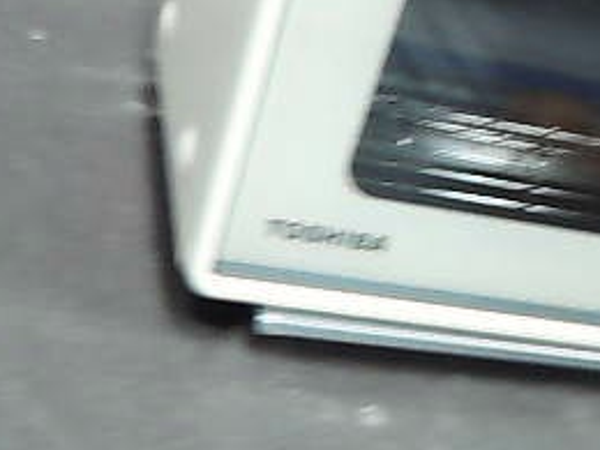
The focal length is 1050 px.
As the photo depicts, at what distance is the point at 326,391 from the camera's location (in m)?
0.364

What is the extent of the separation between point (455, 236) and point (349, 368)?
6.4 cm

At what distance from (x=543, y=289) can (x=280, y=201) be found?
0.104m

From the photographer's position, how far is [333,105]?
0.319 metres

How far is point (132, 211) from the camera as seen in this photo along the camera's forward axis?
1.428 feet

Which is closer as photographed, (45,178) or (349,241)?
(349,241)

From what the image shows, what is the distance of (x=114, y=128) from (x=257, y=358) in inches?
6.86

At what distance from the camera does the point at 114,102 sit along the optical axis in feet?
1.707

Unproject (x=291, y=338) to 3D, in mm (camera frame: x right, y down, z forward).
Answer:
(-3, 42, 384)

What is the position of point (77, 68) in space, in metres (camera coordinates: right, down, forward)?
(-0.115, -0.081, 0.545)

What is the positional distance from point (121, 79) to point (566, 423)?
291mm

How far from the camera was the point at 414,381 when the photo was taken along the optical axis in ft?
1.255

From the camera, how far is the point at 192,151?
363mm

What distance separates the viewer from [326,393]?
0.363 meters

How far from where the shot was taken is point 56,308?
36.4 centimetres

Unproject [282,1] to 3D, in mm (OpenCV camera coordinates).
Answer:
(-5, -63, 299)

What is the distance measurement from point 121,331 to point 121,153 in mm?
135

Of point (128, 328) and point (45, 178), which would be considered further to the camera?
point (45, 178)

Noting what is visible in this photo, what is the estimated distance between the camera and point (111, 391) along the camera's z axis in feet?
1.095

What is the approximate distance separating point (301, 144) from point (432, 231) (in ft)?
0.190
